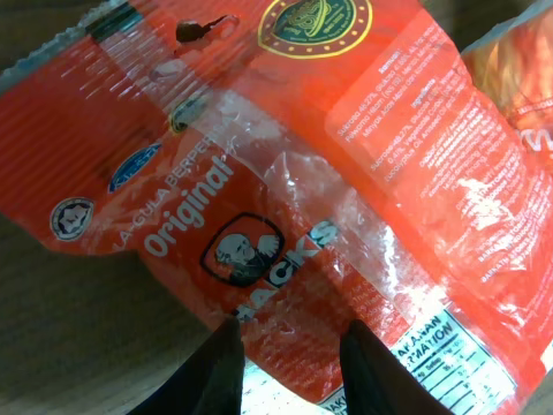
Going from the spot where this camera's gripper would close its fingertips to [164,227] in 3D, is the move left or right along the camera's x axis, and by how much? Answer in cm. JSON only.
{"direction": "left", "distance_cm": 2.7}

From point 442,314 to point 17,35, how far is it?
129 mm

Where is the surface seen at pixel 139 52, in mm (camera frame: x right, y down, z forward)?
(-32, -37, 90)

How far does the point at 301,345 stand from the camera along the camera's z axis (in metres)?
0.093

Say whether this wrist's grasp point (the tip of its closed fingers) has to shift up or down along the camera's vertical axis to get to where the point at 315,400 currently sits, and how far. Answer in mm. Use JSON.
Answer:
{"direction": "down", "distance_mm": 17}

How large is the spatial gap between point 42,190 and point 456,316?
0.103 meters

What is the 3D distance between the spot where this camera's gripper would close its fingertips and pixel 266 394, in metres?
0.017

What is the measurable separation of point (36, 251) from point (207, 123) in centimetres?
5.9

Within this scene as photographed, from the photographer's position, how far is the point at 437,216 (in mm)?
89

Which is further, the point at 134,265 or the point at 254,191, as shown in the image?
the point at 134,265

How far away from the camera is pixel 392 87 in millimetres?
87

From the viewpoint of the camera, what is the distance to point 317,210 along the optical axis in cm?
8.4

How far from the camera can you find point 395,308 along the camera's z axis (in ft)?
0.294

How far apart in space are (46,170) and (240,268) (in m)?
0.049

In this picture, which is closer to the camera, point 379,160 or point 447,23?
point 379,160

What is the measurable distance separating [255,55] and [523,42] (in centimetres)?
7.0

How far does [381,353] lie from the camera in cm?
7.3

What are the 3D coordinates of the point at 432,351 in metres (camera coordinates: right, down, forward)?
(0.039, 0.036, 0.092)

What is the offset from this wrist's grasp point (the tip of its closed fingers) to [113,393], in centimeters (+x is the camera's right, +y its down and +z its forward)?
(-4.8, 1.8, 1.0)

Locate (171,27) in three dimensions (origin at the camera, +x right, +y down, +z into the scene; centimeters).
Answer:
(-2.6, -4.4, 9.2)

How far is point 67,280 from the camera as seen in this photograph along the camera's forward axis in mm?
101

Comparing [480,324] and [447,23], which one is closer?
[480,324]

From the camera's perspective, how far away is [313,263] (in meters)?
0.086

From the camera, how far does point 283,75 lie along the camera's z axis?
0.085 m

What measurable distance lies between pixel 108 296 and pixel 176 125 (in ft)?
0.171
